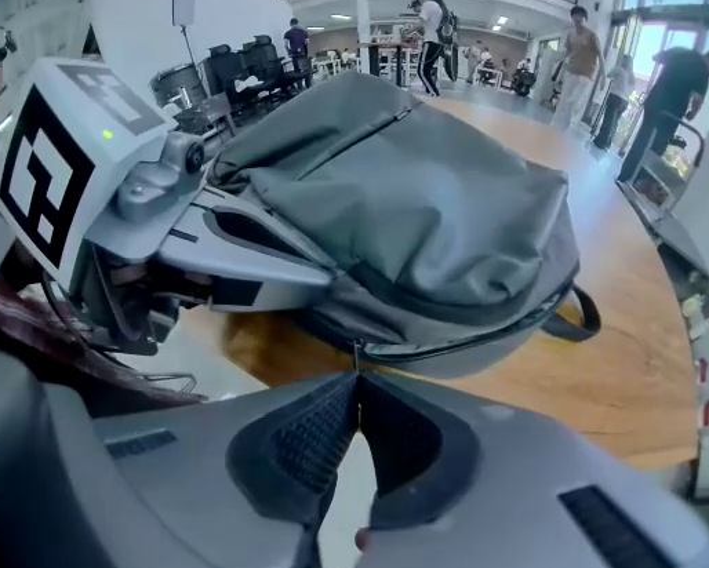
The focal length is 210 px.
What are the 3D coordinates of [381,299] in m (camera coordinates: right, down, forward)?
(0.018, 0.011, 0.136)

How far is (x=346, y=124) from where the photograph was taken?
23.4cm

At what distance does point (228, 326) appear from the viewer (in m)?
0.175

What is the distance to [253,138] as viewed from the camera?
0.209 metres

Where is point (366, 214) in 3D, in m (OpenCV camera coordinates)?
(0.008, -0.050, 0.145)

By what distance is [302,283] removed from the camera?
0.390 ft

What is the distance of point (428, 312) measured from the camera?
0.418 ft

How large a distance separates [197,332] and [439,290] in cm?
21.9

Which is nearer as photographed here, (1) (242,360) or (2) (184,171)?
(2) (184,171)

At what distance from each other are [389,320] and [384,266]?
0.116ft

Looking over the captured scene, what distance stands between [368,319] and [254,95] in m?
3.304

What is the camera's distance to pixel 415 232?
12.8 centimetres

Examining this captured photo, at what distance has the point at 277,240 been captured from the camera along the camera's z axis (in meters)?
0.136

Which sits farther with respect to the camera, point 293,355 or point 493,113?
point 493,113

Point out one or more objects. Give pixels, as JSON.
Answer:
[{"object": "dark zipper", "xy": [461, 348]}]

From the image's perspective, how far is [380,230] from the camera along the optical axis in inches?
5.51

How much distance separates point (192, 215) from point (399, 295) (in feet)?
0.428

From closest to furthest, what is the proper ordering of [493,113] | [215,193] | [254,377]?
1. [215,193]
2. [254,377]
3. [493,113]
